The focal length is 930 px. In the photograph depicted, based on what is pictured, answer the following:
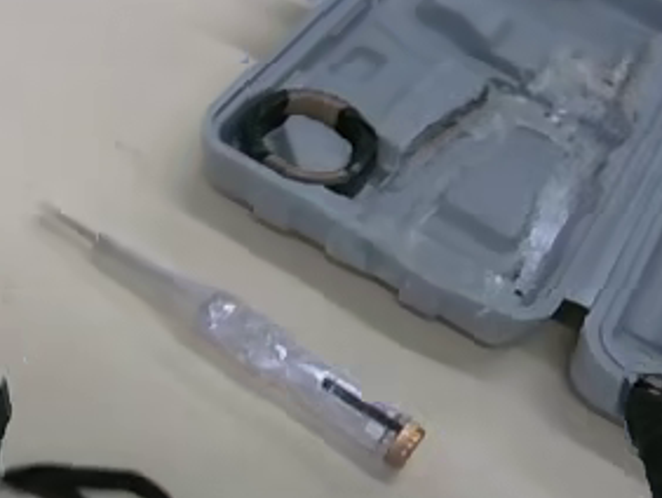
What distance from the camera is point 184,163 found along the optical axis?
302 millimetres

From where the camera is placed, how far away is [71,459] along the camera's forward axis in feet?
0.739

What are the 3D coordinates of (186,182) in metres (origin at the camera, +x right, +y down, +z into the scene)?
(-0.047, -0.021, 0.297)

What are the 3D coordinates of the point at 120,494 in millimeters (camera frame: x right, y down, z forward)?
(-52, 61, 222)

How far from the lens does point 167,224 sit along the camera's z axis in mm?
283

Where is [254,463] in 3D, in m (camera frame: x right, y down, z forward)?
(-0.020, 0.055, 0.234)

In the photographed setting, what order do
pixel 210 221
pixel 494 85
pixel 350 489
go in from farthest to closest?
pixel 494 85 → pixel 210 221 → pixel 350 489

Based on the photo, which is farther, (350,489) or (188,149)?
(188,149)

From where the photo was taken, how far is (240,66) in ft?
1.113

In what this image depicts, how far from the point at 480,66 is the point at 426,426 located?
0.151 m

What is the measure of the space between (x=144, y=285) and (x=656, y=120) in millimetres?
187

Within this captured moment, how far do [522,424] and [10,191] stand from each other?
6.58 inches

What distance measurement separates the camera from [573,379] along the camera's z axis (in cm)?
26.0

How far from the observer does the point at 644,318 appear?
27.6 cm

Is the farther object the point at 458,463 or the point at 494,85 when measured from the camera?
the point at 494,85

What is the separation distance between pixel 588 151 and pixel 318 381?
136 mm

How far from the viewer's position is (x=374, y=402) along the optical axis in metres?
0.248

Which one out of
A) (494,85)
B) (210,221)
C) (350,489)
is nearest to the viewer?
(350,489)

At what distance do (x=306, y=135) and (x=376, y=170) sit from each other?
0.025 metres

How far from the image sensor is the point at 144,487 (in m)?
0.222

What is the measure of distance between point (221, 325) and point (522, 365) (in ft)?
0.287

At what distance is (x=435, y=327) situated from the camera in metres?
0.273
